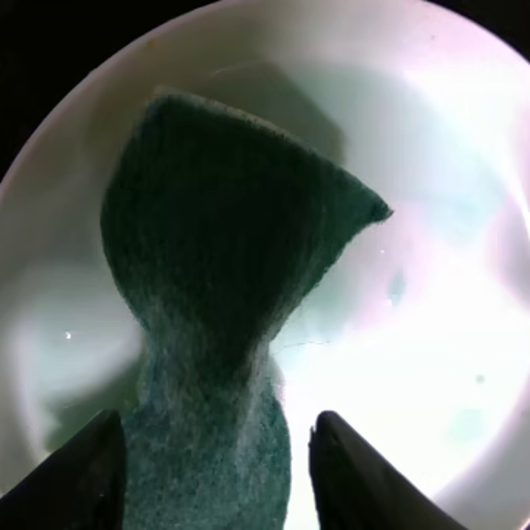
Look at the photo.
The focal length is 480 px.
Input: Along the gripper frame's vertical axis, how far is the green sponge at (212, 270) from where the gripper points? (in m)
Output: Move 0.031 m up.
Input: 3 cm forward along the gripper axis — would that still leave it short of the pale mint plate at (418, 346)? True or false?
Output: True
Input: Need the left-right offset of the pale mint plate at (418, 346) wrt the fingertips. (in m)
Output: My estimate is 0.065 m to the right.
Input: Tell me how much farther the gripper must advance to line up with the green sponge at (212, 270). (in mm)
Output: Still 11 mm.
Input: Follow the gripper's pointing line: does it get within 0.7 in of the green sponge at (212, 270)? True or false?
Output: False
